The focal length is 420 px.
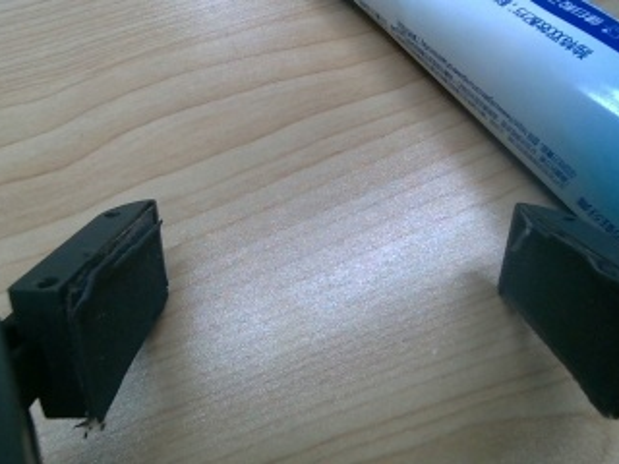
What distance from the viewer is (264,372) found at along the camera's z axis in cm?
9.6

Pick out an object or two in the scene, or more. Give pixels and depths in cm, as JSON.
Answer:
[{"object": "tube", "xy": [556, 97], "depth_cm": 9.9}]

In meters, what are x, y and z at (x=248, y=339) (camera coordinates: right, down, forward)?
(-0.014, 0.025, 0.099)

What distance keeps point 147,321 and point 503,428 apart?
80 millimetres

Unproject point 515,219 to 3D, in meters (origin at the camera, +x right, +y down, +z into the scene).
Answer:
(0.040, -0.002, 0.082)

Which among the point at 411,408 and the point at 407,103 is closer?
the point at 411,408

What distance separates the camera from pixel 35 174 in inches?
4.53

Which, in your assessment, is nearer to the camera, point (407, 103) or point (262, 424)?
point (262, 424)

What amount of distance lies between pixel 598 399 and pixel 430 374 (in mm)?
37

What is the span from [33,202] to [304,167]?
0.242 feet

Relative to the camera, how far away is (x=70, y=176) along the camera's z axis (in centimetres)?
11.5

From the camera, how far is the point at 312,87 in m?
0.130

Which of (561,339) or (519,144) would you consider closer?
(561,339)

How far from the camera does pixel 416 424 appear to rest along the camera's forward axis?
92 millimetres

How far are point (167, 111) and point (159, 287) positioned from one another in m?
0.057

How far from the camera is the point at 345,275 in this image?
0.106 meters

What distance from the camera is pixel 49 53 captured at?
13.3 cm

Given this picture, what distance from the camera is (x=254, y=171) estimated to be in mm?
117
